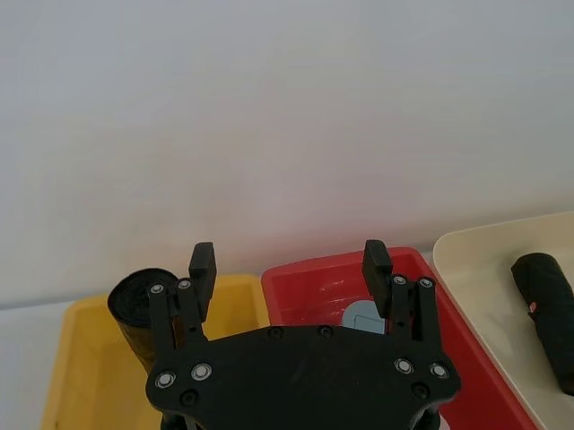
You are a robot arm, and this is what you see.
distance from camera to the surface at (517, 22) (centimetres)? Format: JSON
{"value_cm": 31.3}
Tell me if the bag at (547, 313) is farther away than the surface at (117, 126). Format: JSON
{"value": true}
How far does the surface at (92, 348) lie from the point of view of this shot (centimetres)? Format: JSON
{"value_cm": 35.8}
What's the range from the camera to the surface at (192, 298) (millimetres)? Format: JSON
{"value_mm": 145}
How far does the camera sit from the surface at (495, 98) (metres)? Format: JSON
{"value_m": 0.359}
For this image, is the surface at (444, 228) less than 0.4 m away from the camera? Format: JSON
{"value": false}
